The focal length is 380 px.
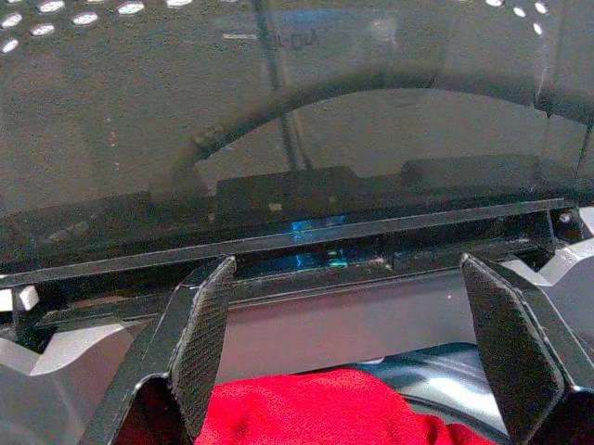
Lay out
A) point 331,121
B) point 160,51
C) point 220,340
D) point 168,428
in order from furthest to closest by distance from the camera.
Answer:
point 331,121
point 160,51
point 220,340
point 168,428

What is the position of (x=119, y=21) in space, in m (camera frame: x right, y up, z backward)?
(-0.077, 0.086, -0.162)

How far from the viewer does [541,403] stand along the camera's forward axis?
6.6 cm

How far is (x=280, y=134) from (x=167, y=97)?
0.058 m

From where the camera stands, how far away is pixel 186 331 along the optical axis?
0.238 feet

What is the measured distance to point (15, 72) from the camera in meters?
0.163

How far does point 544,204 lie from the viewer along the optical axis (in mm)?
224

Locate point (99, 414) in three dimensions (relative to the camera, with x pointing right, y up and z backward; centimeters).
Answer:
(-3.1, -3.0, -5.8)

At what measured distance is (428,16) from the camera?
0.179m

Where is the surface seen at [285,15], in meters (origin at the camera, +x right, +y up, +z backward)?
(-0.006, 0.094, -0.171)

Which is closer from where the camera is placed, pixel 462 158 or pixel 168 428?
pixel 168 428

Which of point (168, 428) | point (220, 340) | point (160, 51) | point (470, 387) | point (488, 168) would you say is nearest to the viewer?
point (168, 428)

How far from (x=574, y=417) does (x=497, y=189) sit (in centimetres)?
18.6

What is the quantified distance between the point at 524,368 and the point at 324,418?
0.539ft

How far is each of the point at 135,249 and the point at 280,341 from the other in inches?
4.00

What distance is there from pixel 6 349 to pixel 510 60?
29.3 centimetres

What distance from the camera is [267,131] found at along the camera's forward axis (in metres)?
0.194

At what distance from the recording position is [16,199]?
186 mm

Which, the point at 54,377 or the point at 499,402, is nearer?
the point at 499,402

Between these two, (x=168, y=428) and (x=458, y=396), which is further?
(x=458, y=396)

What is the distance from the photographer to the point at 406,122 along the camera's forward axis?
0.665ft

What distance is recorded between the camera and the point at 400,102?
0.197 metres

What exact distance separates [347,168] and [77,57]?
0.139 meters
